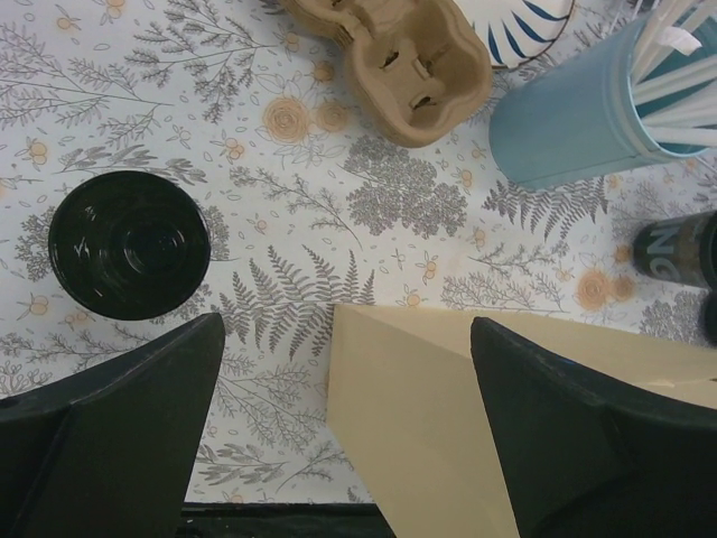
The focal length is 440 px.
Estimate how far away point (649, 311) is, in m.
0.500
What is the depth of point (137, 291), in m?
0.300
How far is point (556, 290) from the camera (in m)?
0.463
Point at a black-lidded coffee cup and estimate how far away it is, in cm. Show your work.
Location: (676, 249)
Edge pixels: (674, 219), (674, 281)
Size in the image = 281 - 219 = 62 px
Physical size ~ 6.4 cm
Distance = focal length * physical size / size in the image = 440 * 6.4 / 62 = 45.4 cm
